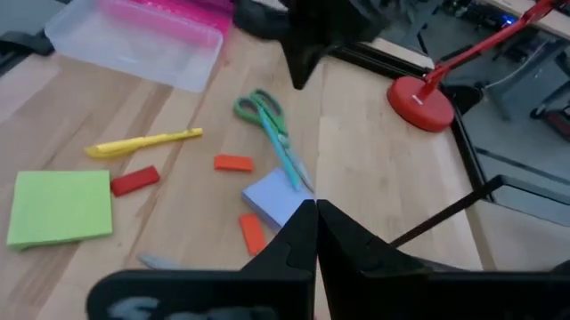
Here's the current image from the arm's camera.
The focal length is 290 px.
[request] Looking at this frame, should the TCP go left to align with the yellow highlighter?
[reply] Yes
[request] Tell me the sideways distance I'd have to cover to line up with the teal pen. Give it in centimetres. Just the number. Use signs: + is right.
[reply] -0.8
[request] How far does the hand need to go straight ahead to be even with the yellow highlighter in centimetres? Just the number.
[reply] 22.5
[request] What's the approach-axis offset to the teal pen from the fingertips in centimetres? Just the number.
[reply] 27.8
